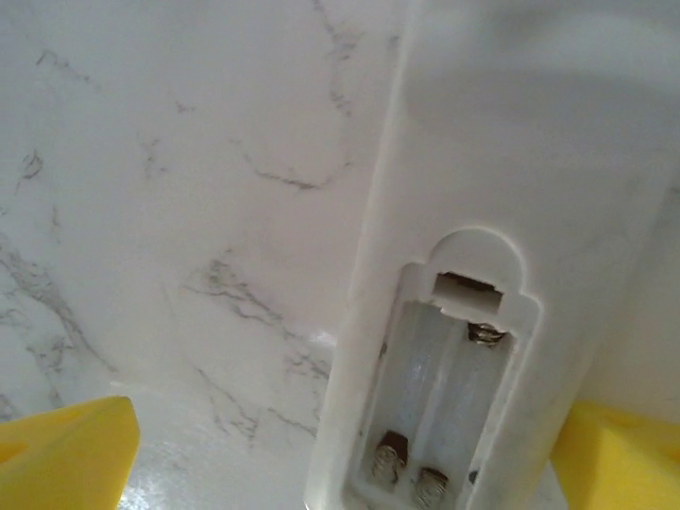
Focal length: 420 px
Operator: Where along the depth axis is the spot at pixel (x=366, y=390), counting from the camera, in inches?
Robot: 3.4
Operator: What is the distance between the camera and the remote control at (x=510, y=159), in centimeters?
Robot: 6.7
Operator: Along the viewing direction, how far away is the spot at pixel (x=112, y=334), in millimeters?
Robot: 150
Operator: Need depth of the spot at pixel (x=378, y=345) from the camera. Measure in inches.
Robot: 3.4
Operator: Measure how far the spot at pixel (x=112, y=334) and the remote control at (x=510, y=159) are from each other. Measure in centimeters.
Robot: 14.5
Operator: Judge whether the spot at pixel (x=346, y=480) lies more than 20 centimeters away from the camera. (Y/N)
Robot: N.
